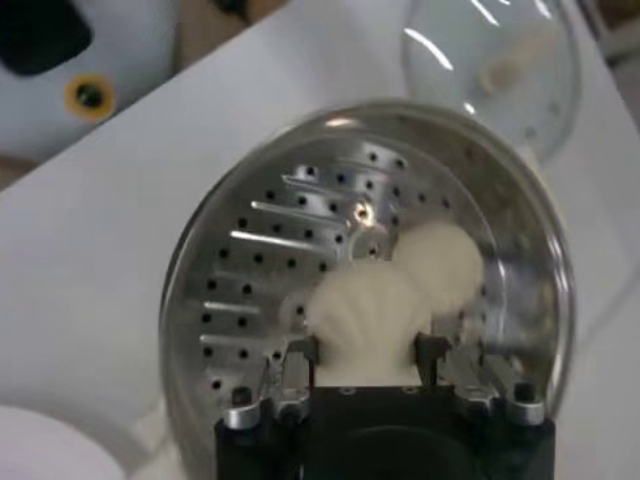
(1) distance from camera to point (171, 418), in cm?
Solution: The distance from the camera to point (171, 418) is 27.2 centimeters.
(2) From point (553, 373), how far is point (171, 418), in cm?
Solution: The 3D distance between point (553, 373) and point (171, 418) comes to 28.4 centimeters.
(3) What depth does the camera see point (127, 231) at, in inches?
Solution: From where the picture was taken, point (127, 231) is about 16.7 inches away.
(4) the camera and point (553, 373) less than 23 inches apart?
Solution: yes
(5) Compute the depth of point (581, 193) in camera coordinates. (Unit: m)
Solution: Point (581, 193) appears at a camera distance of 0.605 meters.
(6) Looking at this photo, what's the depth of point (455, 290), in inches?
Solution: Point (455, 290) lies at roughly 13.6 inches from the camera.
